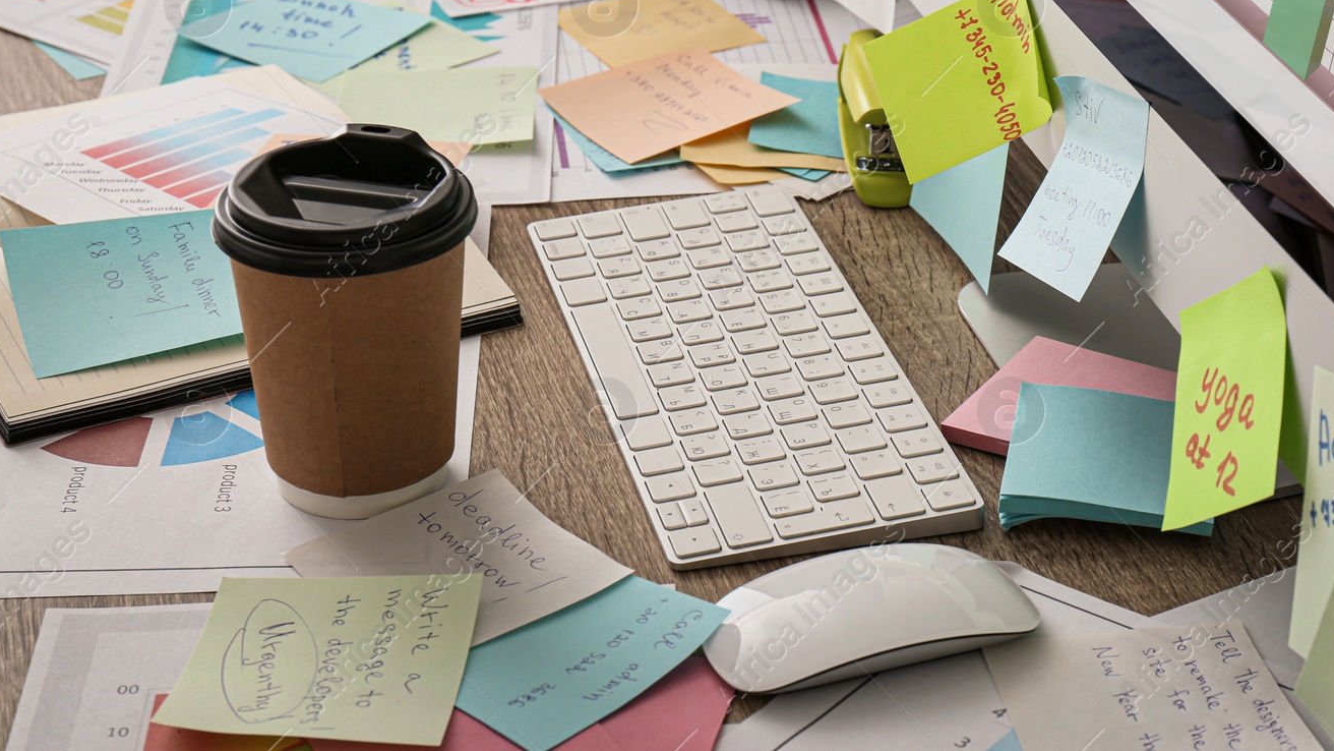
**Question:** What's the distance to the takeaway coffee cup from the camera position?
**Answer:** 25.4 in

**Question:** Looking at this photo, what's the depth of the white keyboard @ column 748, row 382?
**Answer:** 30.3 in

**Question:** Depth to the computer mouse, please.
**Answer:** 25.2 in

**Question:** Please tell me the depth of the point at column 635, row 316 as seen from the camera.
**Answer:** 31.7 in

